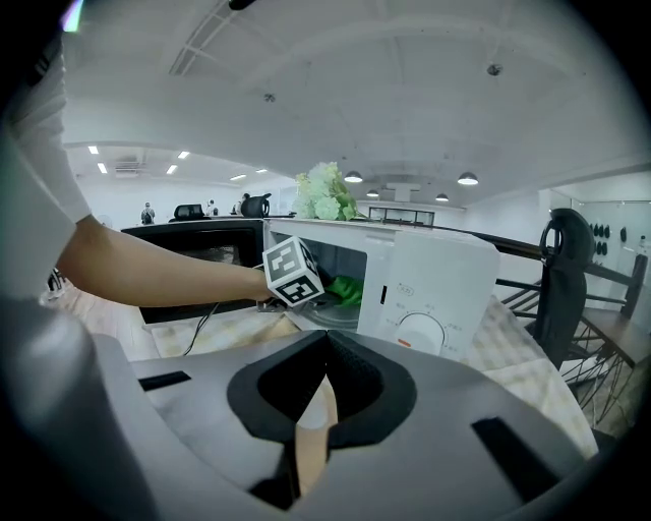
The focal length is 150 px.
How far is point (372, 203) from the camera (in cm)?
767.1
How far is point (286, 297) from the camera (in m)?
0.240
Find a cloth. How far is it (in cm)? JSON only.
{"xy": [347, 289], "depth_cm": 35.9}
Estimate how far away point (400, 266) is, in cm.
12.2
